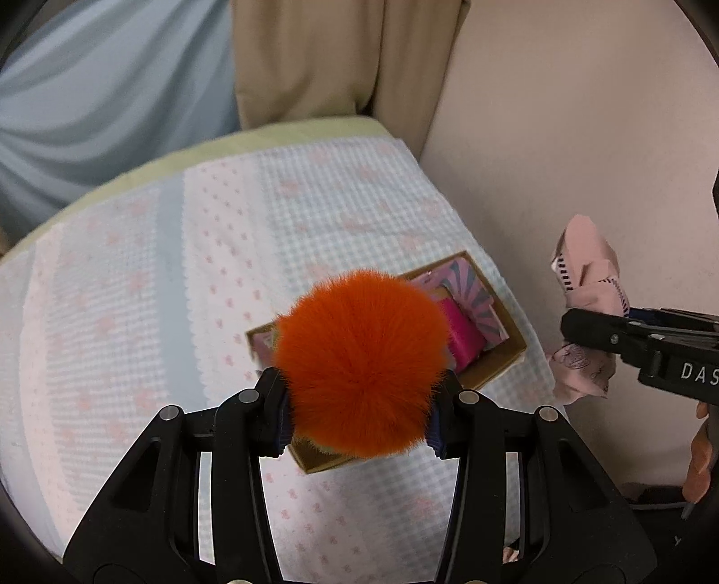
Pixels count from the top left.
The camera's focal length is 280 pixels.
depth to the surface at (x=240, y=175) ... 50.4 centimetres
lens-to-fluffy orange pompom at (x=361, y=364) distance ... 7.9 centimetres
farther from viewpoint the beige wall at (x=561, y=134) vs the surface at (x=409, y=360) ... the beige wall at (x=561, y=134)
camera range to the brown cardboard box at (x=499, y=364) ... 29.3 centimetres
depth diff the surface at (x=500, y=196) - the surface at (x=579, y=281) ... 45.6 centimetres
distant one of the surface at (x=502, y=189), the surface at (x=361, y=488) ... the surface at (x=502, y=189)
